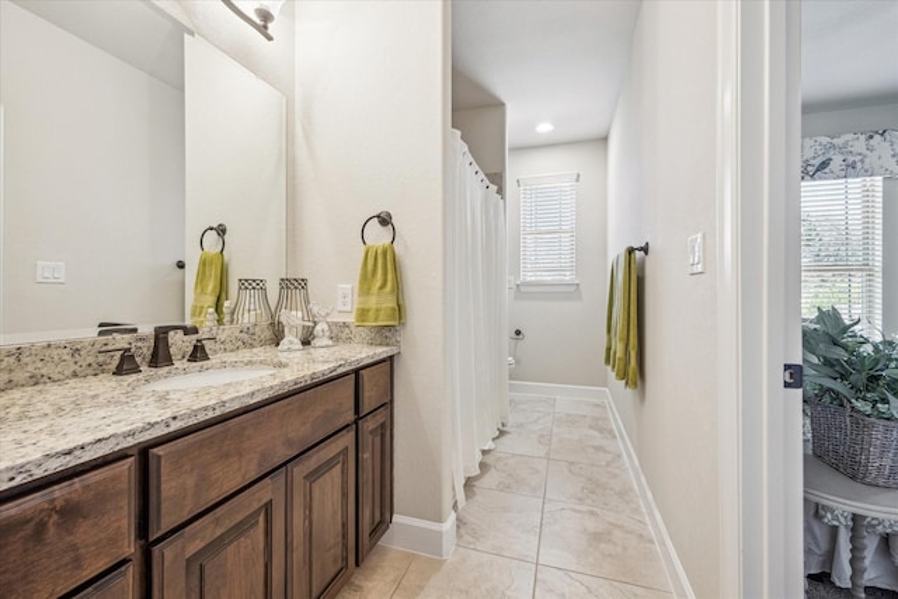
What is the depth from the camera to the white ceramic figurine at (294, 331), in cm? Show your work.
Opposite edges: (295, 311), (295, 350)
True size parallel to the image plane ≈ 16.5 cm
Size in pixels = 350 - 311 = 39 px
Focal length ≈ 380 px
Distance from the camera = focal length * true size / size in pixels = 380 * 16.5 / 39 = 160.8 cm
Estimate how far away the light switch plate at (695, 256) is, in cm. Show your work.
Opposite edges: (695, 233), (696, 274)
True size parallel to the image plane ≈ 13.1 cm
Size in pixels = sqrt((696 - 695)^2 + (274 - 233)^2) = 41 px
Distance from the camera = focal length * true size / size in pixels = 380 * 13.1 / 41 = 121.4 cm
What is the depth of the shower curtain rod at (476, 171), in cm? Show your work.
Opposite edges: (463, 151), (496, 191)
True size parallel to the image plane ≈ 33.7 cm
Size in pixels = sqrt((496 - 463)^2 + (191 - 151)^2) = 52 px
Distance from the camera = focal length * true size / size in pixels = 380 * 33.7 / 52 = 246.3 cm
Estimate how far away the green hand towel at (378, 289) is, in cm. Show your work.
Opposite edges: (378, 243), (378, 326)
True size parallel to the image plane ≈ 34.0 cm
Size in pixels = 326 - 243 = 83 px
Distance from the camera = focal length * true size / size in pixels = 380 * 34.0 / 83 = 155.7 cm
